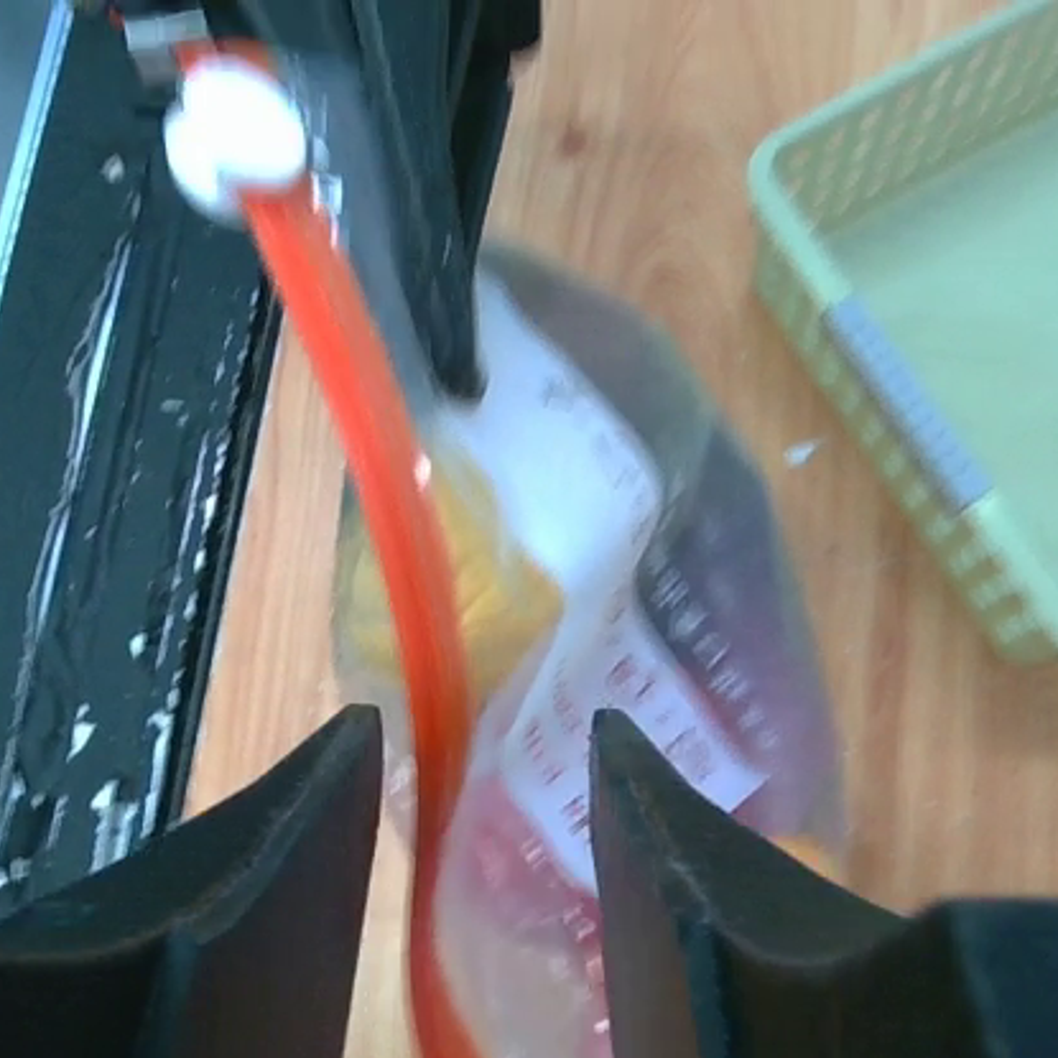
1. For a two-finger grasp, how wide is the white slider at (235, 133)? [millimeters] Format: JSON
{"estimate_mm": 18}
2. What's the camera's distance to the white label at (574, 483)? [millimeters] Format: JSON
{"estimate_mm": 161}
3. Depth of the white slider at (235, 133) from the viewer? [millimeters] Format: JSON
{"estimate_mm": 119}
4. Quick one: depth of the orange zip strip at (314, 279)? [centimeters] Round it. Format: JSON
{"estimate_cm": 13}
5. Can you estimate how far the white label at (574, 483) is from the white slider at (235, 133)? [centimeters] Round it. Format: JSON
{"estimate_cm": 7}
